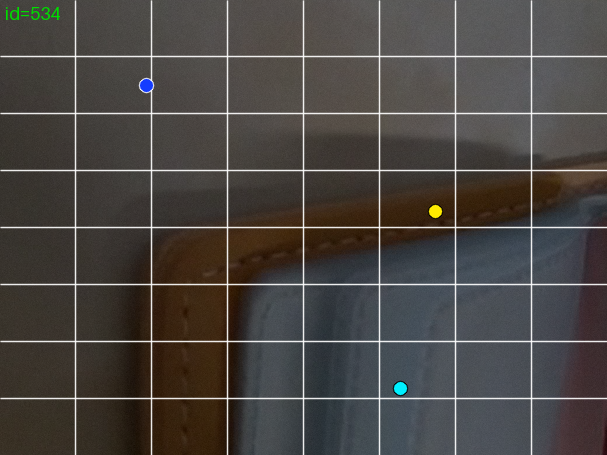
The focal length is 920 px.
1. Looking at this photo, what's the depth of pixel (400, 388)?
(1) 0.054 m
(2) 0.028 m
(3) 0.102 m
(3)
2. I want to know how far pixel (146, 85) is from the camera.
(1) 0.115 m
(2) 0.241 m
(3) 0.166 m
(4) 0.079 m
(4)
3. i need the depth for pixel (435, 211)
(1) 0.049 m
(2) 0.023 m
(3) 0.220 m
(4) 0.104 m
(4)
